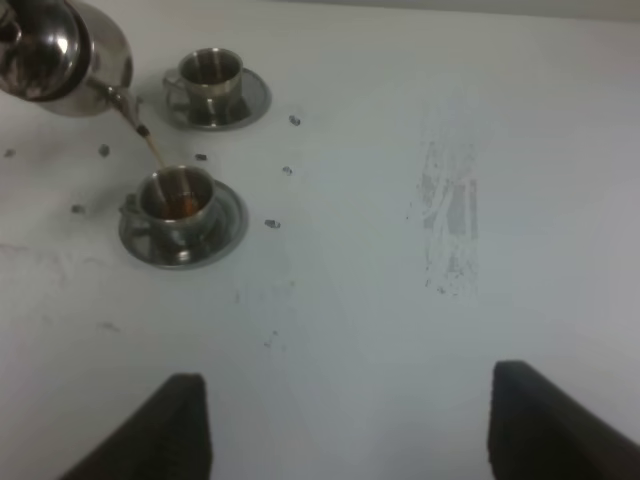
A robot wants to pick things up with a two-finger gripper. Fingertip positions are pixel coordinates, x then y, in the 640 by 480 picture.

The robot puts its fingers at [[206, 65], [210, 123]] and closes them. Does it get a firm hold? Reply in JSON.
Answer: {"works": true}

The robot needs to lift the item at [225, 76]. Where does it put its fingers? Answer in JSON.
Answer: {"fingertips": [[162, 94], [257, 93]]}

